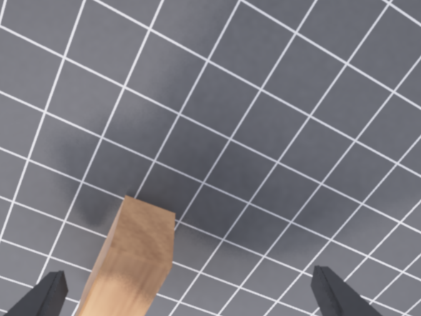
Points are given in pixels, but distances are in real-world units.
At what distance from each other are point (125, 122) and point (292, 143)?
5.8cm

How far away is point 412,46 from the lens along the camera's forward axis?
0.111 meters

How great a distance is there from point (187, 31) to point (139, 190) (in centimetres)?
5.9

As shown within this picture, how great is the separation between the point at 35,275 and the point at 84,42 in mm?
100

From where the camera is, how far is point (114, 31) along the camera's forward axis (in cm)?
10.4

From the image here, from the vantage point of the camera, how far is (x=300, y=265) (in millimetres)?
150

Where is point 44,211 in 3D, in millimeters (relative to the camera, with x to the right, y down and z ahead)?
(-63, 20, 131)

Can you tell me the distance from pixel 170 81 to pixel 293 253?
0.088m

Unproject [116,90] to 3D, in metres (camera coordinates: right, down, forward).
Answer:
(-0.031, -0.022, 0.112)

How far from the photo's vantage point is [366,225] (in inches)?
5.60

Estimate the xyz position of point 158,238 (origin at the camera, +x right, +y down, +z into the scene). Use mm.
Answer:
(-18, 27, 117)

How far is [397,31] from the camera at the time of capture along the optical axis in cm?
10.9

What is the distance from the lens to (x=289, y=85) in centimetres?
11.4

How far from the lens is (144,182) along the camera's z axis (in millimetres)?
128

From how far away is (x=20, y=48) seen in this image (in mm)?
104

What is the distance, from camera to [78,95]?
0.112 metres
